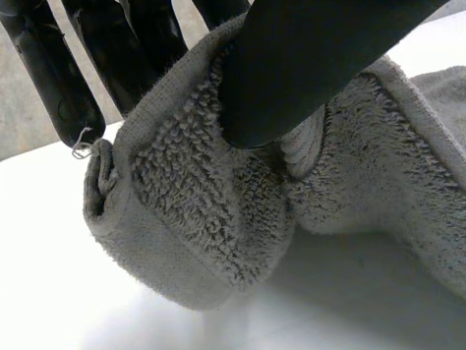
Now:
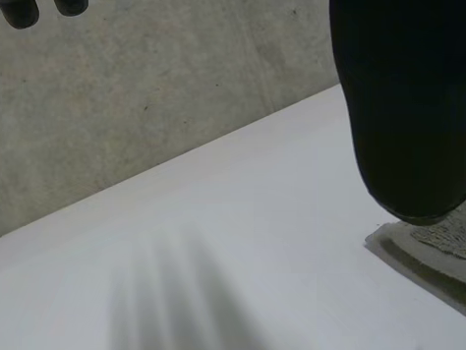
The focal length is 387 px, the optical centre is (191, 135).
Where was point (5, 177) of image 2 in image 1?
[12, 104]
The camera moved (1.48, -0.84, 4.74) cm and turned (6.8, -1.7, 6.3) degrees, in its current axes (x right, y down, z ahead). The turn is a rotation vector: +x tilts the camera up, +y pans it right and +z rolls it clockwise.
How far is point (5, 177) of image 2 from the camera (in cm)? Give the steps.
In image 1: (12, 104)
Lens distortion: small
Corrected for the turn = (12, 104) rotated by (-6.8, 1.7, -6.3) degrees = (26, 169)
Parallax in x = 26 - 5 = 21 px
Pixels from centre = 26 - 191 = -165 px
Depth = (focal length * move right - pixels from centre * move ahead) / parallax = (387 * 1.48 - (-165) * 4.74) / 21 = (572.76 - (-782.1)) / 21 = 1354.86 / 21 = 64.5 cm
